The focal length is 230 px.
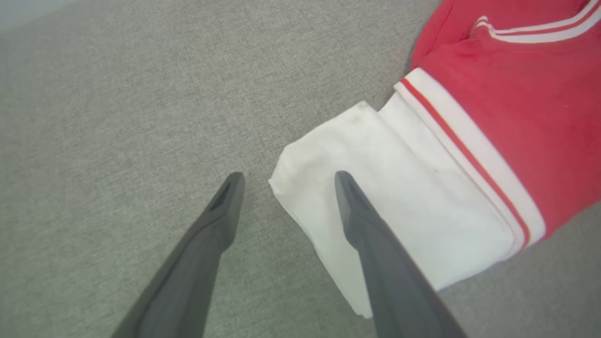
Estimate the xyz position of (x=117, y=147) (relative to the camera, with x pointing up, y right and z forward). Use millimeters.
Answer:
(9, -116, 143)

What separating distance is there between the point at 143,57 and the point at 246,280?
0.571 ft

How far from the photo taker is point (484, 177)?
109mm

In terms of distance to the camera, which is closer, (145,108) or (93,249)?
(93,249)

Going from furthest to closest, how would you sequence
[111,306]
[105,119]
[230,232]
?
[105,119] → [111,306] → [230,232]

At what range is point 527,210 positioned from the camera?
98mm

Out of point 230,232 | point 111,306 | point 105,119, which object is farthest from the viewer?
point 105,119

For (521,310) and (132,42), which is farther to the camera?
(132,42)

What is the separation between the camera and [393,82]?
0.154m

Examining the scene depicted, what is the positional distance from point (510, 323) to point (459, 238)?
0.070 metres

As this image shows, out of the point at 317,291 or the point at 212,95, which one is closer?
the point at 317,291

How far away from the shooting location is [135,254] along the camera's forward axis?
122mm

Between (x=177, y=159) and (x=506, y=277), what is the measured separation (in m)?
0.202

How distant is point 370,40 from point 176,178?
162mm

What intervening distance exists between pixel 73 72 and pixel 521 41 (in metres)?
0.329

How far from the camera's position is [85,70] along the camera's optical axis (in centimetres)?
16.9

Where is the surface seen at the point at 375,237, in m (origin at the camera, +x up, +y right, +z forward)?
(-0.023, 0.023, 0.069)

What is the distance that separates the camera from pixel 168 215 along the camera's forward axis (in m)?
0.128

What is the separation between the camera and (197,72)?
0.160 meters

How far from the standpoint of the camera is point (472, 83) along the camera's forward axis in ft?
0.415

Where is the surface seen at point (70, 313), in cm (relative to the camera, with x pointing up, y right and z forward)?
(-8.2, -12.2, 11.4)

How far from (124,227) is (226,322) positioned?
7.7 cm

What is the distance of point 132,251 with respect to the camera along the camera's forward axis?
12.3 centimetres
